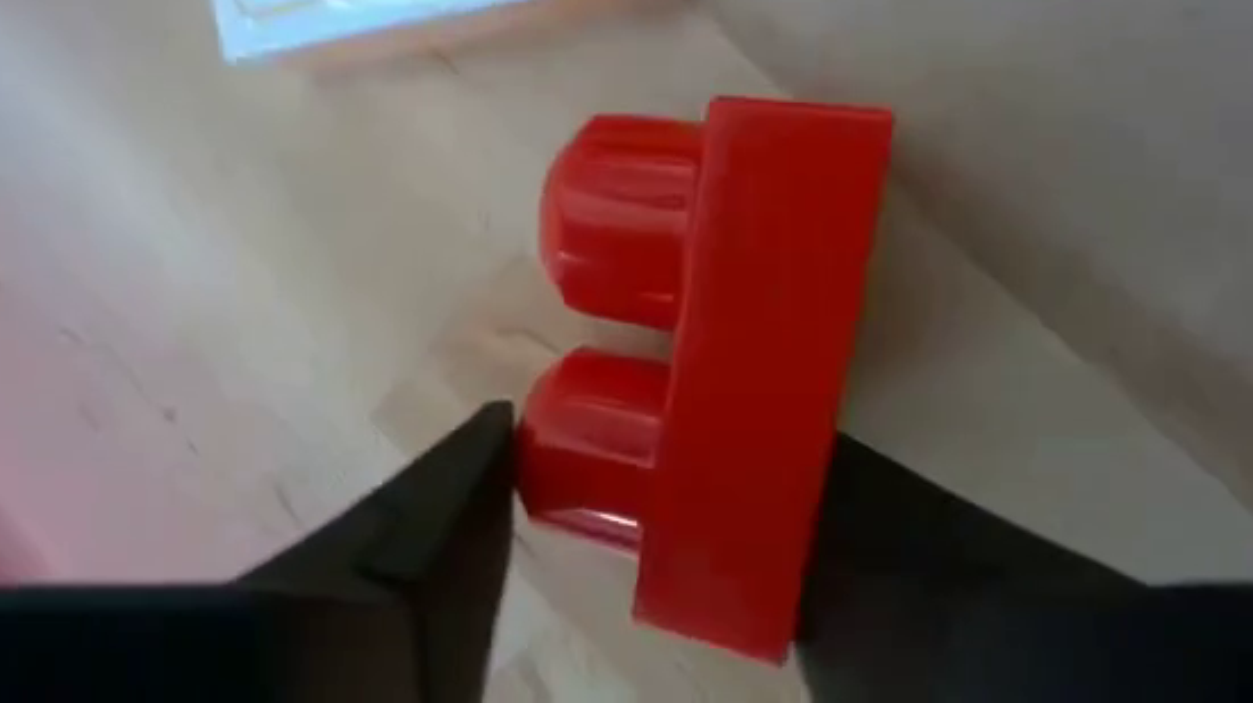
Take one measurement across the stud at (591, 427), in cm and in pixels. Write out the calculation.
True span ≈ 2.3 cm
Edge pixels: (571, 529), (606, 353)
Span in the image = sqrt((606 - 571)^2 + (529 - 353)^2) = 179 px
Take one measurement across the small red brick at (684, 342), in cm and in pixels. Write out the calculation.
True span ≈ 5.9 cm
Edge pixels: (634, 617), (730, 98)
Span in the image = sqrt((730 - 634)^2 + (617 - 98)^2) = 528 px
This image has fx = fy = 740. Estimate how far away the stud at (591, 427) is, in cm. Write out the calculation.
Depth = focal length * true span / span in the image = 740 * 2.3 / 179 = 9.5 cm
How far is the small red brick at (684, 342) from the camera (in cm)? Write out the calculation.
Depth = focal length * true span / span in the image = 740 * 5.9 / 528 = 8.3 cm
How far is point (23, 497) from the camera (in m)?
0.163
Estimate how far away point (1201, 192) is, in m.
0.091
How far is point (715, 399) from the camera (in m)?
0.078
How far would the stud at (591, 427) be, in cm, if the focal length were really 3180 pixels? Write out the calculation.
Depth = focal length * true span / span in the image = 3180 * 2.3 / 179 = 40.9 cm
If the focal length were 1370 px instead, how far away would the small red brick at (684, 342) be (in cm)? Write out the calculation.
Depth = focal length * true span / span in the image = 1370 * 5.9 / 528 = 15.3 cm
